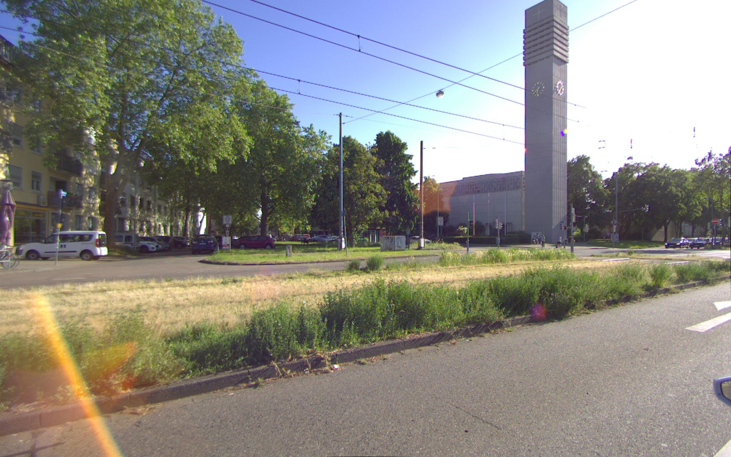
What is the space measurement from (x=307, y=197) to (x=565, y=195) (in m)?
55.1

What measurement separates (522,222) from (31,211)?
65.6m

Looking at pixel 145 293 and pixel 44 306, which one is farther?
pixel 145 293

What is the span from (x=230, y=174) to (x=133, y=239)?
12873 millimetres

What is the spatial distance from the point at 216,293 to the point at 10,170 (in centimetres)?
2867

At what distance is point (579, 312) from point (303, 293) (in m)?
5.53

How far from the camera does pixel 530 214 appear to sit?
65.4 m

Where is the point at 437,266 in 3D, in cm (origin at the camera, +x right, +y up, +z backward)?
(283, -136, -1528)

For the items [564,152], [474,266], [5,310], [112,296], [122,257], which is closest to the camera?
[5,310]

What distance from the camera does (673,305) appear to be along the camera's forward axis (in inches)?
309

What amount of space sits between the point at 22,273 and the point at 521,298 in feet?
58.6

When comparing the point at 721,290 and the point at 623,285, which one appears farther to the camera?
the point at 721,290

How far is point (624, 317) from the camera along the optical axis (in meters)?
6.56

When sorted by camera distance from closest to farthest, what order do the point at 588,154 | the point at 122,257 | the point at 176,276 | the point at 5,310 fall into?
the point at 5,310 → the point at 176,276 → the point at 122,257 → the point at 588,154

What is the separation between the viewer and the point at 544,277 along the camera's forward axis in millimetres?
7172

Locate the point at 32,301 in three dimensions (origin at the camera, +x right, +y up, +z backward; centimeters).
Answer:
(-663, -134, -740)

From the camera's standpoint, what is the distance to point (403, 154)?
53.8 m

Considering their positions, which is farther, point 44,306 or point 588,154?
point 588,154

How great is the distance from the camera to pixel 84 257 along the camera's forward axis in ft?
76.7

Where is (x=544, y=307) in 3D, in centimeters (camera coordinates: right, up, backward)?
(315, -131, -672)

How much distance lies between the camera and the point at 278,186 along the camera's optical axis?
157 feet

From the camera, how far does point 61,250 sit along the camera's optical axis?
2332cm

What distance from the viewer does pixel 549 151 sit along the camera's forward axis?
6283 centimetres
